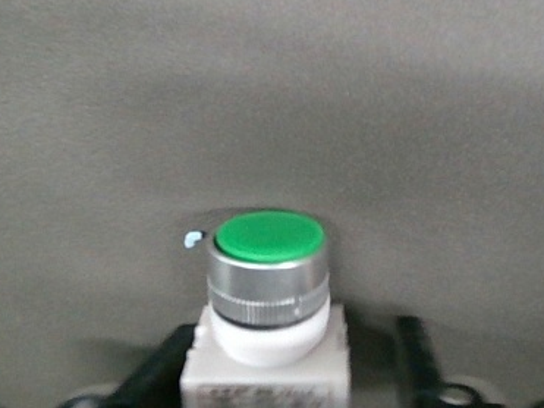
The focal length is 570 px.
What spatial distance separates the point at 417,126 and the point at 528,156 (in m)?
0.029

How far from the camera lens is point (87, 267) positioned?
151mm

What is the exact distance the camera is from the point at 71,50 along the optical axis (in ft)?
0.428

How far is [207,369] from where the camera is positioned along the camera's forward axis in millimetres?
124

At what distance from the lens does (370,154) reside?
13.6cm

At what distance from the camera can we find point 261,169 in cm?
13.9

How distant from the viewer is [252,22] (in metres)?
0.126

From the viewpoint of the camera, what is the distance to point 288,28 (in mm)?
126

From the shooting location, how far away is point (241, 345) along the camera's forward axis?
4.77 inches

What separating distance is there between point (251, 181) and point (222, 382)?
0.151 ft

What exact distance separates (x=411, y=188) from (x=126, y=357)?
8.8 centimetres

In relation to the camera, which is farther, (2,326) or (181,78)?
(2,326)

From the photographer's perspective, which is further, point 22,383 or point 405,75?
point 22,383

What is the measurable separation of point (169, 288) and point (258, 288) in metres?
0.044

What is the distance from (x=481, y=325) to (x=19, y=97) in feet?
0.424

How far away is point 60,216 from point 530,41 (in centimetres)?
12.0

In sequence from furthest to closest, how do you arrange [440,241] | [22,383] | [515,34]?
1. [22,383]
2. [440,241]
3. [515,34]

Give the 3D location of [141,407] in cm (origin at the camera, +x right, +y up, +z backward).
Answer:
(-2.6, -4.2, -12.4)

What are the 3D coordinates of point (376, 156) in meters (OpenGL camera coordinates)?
(0.025, 0.012, -0.136)

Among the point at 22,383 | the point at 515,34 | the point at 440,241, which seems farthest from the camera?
the point at 22,383

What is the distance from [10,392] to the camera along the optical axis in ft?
0.547

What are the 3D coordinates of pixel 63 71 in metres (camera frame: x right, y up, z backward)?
(-0.047, 0.030, -0.132)
